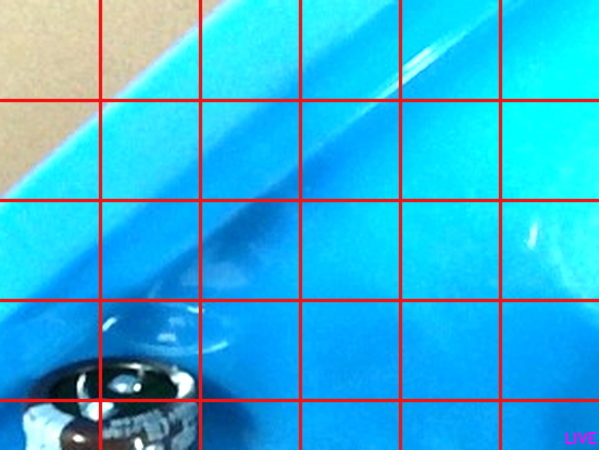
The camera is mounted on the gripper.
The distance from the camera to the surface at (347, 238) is 14.2 cm.
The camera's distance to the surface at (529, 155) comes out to 13.3 cm.
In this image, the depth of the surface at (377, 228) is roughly 14.1 cm.
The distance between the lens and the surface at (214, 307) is 15.0 cm.
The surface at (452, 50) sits 13.1 cm from the camera.
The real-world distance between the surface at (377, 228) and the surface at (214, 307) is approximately 3.3 cm.
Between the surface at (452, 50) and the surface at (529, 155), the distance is 2.1 cm.
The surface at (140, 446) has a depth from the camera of 13.6 cm.
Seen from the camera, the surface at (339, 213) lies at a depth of 14.1 cm.
